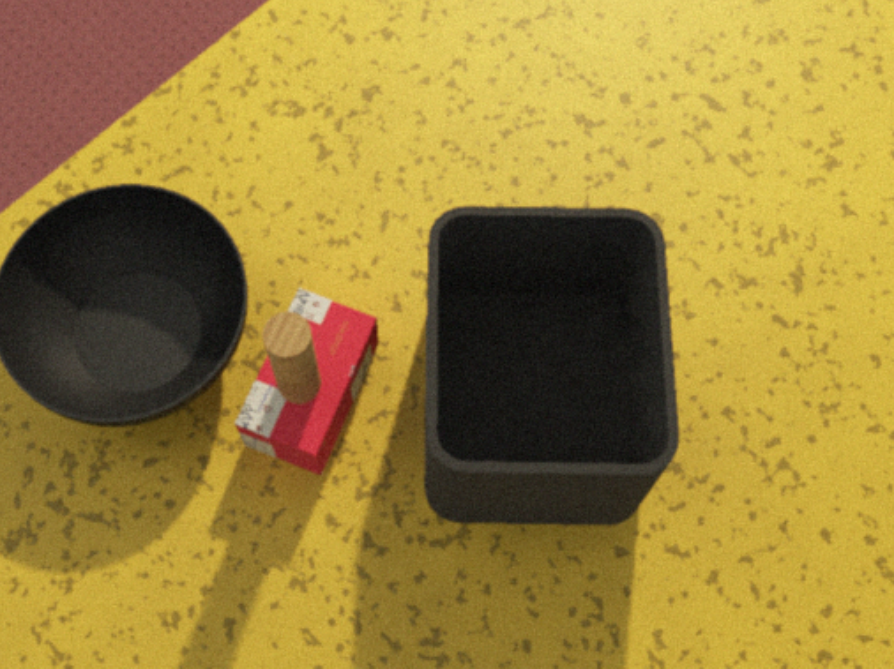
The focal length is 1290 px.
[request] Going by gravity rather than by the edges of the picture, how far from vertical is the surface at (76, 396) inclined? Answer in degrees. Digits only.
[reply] 44
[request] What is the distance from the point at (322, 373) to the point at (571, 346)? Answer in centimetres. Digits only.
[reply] 12.7
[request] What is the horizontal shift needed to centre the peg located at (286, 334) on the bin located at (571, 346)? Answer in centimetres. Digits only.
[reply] 11.0
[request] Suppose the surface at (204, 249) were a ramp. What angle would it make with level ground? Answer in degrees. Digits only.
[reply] 54
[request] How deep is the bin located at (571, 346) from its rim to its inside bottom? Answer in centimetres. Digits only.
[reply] 9.2
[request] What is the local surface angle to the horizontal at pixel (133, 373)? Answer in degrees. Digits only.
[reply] 0
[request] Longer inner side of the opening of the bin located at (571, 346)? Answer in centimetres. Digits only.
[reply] 11.1
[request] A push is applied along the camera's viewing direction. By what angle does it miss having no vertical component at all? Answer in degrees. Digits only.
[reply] 70
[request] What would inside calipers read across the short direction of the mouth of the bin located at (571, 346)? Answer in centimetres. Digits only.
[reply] 9.4
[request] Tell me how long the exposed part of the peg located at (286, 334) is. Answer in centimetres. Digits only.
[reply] 6.6
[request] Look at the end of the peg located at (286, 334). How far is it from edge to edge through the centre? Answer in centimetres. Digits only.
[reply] 2.0
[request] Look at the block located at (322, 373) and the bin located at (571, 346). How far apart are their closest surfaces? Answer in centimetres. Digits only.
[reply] 2.3
